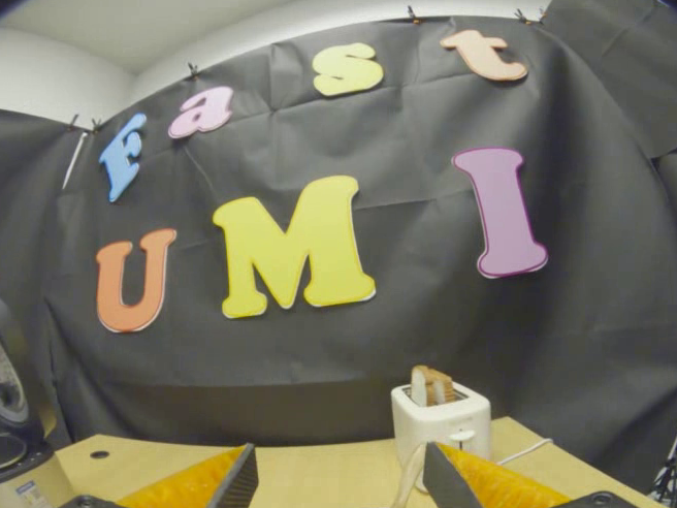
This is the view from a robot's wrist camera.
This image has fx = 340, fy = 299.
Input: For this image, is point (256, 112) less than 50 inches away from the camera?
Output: yes
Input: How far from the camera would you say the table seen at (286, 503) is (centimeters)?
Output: Approximately 38.3 centimeters.
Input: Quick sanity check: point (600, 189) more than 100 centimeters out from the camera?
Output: no
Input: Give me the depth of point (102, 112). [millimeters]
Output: Somewhere near 1253 millimeters.
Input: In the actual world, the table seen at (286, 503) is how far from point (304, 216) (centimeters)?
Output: They're about 64.3 centimeters apart.
